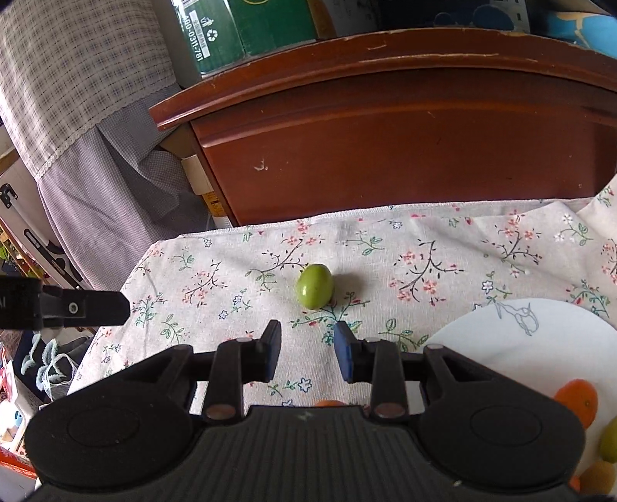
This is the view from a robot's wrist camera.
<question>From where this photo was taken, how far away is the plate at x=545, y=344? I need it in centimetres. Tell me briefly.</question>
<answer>The camera sees the plate at x=545, y=344 at a depth of 12.6 cm.</answer>
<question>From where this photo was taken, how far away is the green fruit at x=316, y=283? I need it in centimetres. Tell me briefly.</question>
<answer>The camera sees the green fruit at x=316, y=283 at a depth of 20.3 cm.</answer>
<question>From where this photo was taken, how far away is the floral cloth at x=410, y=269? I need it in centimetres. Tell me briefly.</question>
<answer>The camera sees the floral cloth at x=410, y=269 at a depth of 20.8 cm.</answer>
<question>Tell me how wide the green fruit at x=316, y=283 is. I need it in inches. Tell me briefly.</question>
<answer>Side to side, the width of the green fruit at x=316, y=283 is about 1.1 in.</answer>
